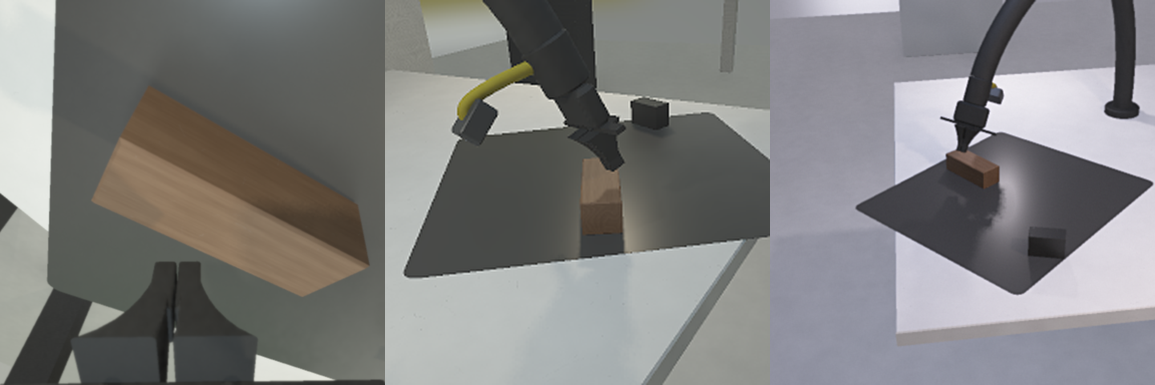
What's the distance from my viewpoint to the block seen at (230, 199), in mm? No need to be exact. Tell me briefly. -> 130 mm from the camera.
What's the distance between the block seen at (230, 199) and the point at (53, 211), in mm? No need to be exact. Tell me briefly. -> 157 mm or so.
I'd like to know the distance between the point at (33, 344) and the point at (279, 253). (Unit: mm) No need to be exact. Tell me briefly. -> Roughly 2001 mm in a straight line.
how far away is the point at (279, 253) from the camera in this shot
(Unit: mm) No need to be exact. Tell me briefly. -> Maybe 150 mm.
